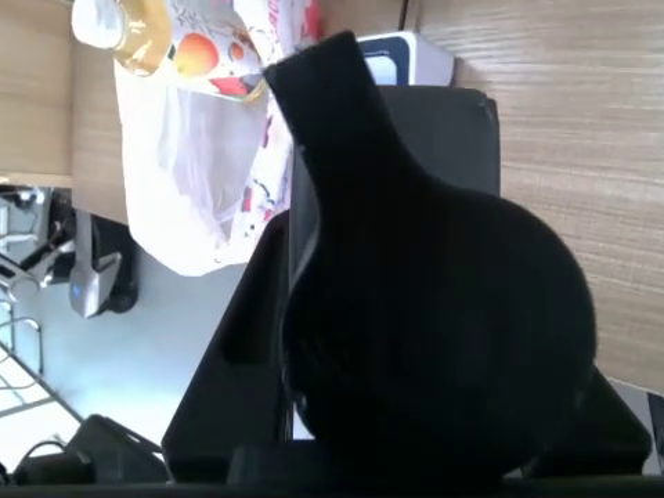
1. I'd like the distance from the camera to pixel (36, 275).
approximately 180.9 centimeters
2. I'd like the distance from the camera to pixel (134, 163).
approximately 47.3 centimeters
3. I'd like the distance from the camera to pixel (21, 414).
approximately 251.5 centimeters
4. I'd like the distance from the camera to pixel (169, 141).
approximately 48.9 centimeters
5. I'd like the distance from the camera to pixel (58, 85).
approximately 73.7 centimeters
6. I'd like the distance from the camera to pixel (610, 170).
approximately 29.2 centimeters
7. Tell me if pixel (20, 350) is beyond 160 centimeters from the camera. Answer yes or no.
yes
